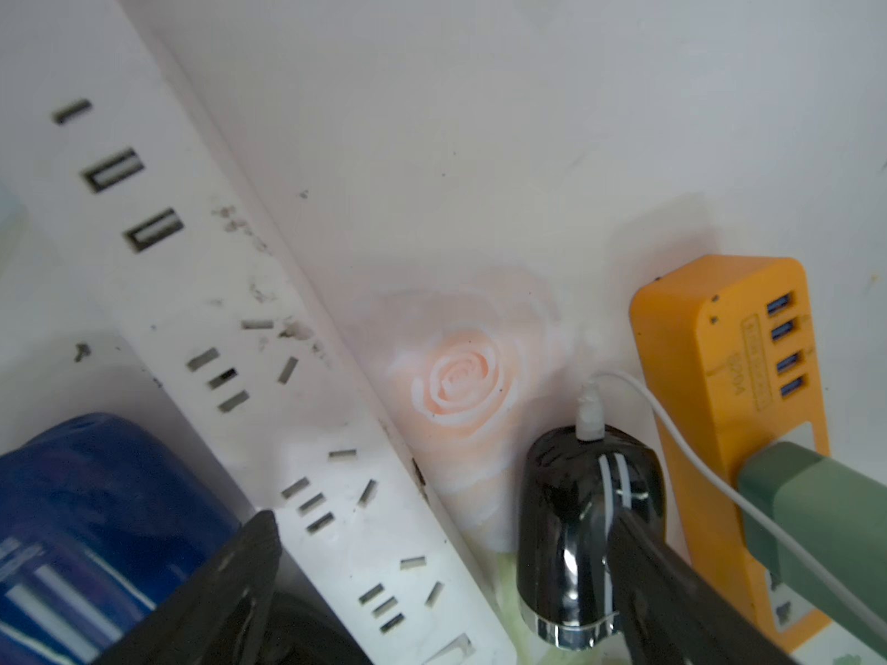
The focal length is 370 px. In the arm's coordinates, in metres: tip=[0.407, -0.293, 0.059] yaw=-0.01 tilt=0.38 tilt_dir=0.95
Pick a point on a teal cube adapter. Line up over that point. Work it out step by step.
Teal cube adapter: at (867, 532)
Going straight down, the gripper lands at: (420, 445)
Gap right in the picture ≈ 0.114 m
Gap up in the picture ≈ -0.005 m
Picture right, in the arm's axes = (cos(yaw), sin(yaw)) = (cos(-0.01), sin(-0.01)) = (1.000, -0.010)
Picture up, in the arm's axes = (-sin(yaw), cos(yaw)) = (0.010, 1.000)
Move = gap right × picture right + gap up × picture up = 0.114 × (1.000, -0.010) + (-0.005) × (0.010, 1.000) = (0.114, -0.006) m
Target = tip + move = (0.407, -0.293) + (0.114, -0.006) = (0.521, -0.299) m
Distance to move = √(0.114² + (-0.006)²) = 0.114 m
Lined up already (within 0.02 m)? 0.114 ≥ 0.02, so no
